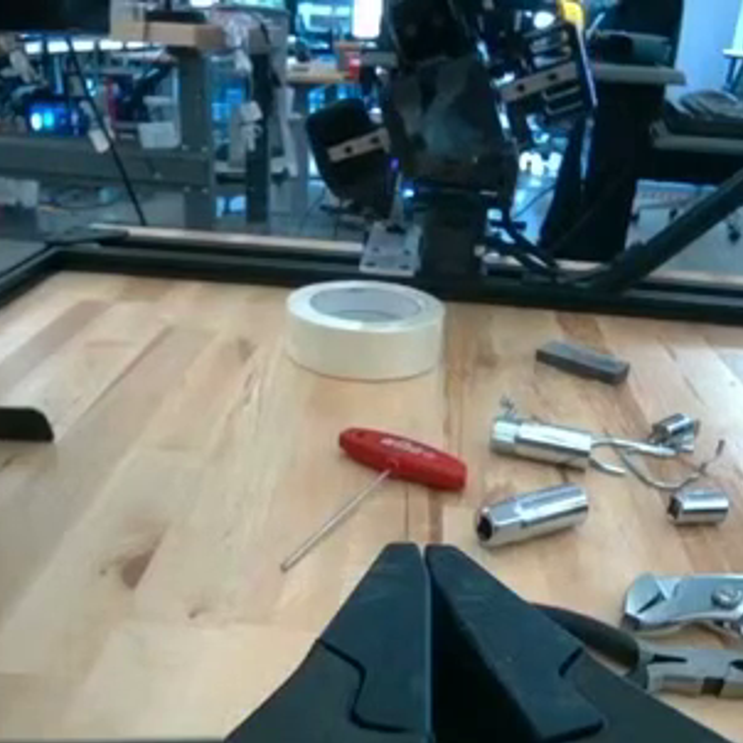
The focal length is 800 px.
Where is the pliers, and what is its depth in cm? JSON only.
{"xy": [672, 601], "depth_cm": 33.8}
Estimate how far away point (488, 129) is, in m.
0.51
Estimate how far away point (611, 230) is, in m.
1.21
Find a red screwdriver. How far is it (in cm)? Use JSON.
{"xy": [399, 456], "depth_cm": 43.7}
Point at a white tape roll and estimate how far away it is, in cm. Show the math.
Position in the image: (362, 335)
Edges: (289, 324), (441, 336)
Apparent size = √((441 - 289)² + (336 - 324)²) = 152 px
True size ≈ 10.9 cm
Depth = focal length · true size / apparent size = 800 · 10.9 / 152 = 57.4 cm
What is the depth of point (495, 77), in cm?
51.1
